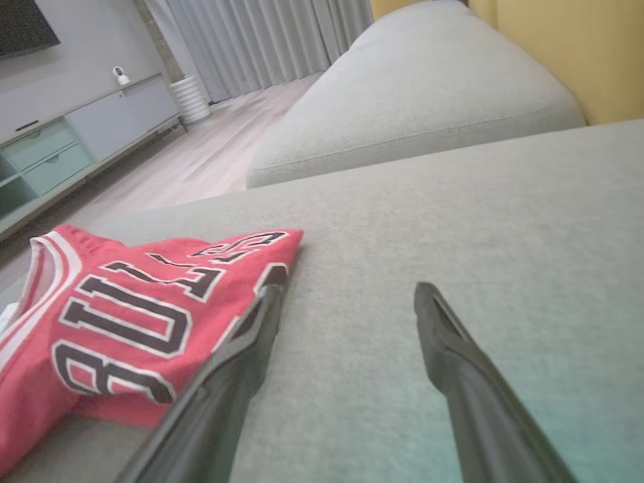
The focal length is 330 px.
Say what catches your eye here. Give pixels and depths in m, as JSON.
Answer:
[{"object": "low TV cabinet", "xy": [14, 160], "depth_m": 1.832}, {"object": "yellow wall", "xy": [638, 47], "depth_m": 0.352}, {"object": "garment", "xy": [115, 316], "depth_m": 0.163}]

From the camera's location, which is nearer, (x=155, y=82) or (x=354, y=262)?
(x=354, y=262)

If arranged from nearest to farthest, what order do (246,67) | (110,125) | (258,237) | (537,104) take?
1. (258,237)
2. (537,104)
3. (110,125)
4. (246,67)

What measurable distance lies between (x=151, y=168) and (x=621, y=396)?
265.8 cm

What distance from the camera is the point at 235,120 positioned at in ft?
9.196

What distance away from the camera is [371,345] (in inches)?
6.21

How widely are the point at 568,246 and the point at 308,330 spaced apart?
0.145 metres

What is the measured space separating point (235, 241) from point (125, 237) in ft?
0.792

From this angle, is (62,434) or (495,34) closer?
(62,434)

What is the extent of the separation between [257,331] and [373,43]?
1.333 metres

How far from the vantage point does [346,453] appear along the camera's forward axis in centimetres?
12.4

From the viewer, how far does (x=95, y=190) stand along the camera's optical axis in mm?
2384

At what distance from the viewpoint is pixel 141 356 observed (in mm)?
153

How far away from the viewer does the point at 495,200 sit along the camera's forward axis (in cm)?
21.8

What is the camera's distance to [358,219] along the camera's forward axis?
0.255 m

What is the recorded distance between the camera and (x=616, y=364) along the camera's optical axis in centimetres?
11.3

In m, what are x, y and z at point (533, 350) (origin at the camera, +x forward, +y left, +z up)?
(0.129, -0.088, -0.045)

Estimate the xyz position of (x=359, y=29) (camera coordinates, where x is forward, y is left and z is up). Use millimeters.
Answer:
(3236, -355, 1991)
